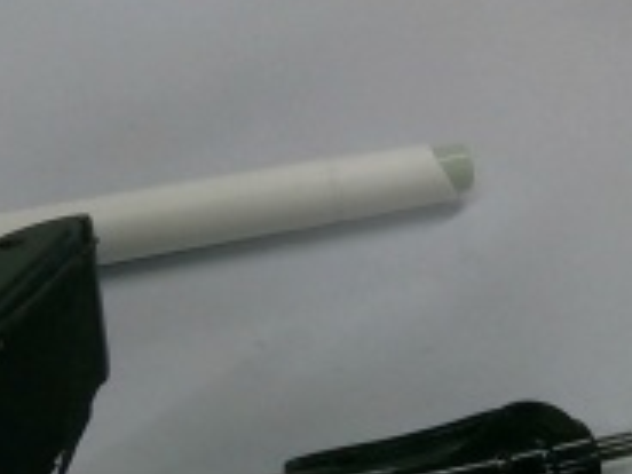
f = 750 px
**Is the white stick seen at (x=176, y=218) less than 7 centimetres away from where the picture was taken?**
no

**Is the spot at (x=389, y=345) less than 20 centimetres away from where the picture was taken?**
yes

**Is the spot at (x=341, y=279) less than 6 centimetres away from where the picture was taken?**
no

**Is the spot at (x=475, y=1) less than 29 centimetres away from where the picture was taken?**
yes

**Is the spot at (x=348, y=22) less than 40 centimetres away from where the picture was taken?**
yes

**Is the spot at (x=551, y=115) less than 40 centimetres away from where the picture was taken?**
yes

